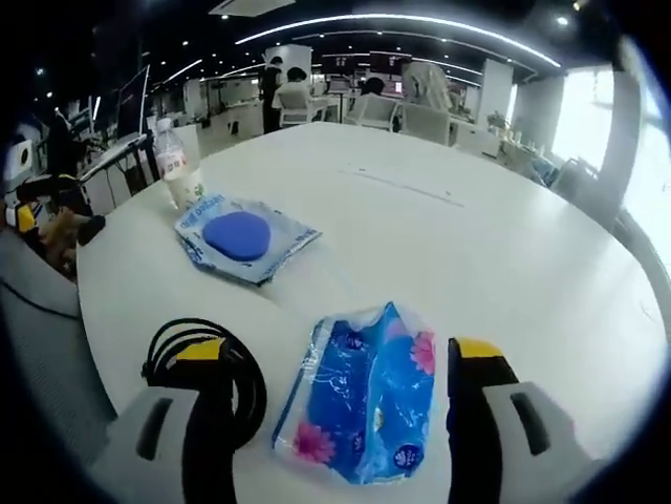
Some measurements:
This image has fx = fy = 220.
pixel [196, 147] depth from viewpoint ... 160.1 centimeters
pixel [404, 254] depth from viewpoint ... 27.5 centimeters
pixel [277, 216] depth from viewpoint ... 29.9 centimeters
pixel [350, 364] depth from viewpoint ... 15.4 centimeters
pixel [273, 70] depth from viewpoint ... 254.2 centimeters
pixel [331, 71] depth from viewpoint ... 276.6 centimeters
